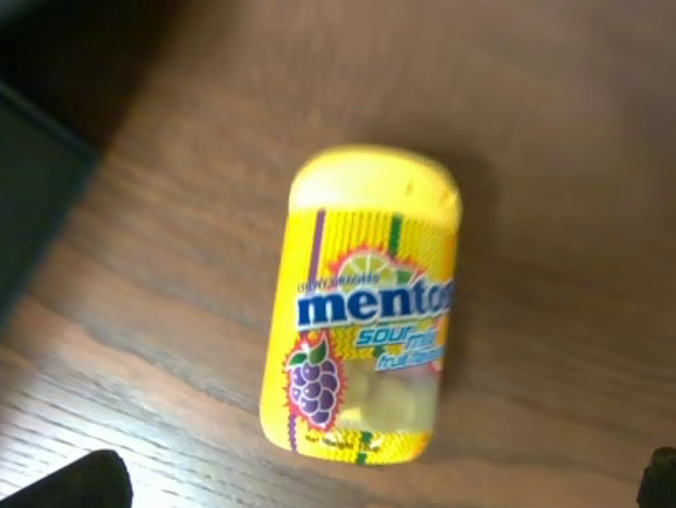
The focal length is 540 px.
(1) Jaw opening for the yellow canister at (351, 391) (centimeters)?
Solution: 5.4 centimeters
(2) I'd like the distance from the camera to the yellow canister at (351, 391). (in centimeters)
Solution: 15.2 centimeters
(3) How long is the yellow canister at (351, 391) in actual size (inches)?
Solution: 3.7 inches
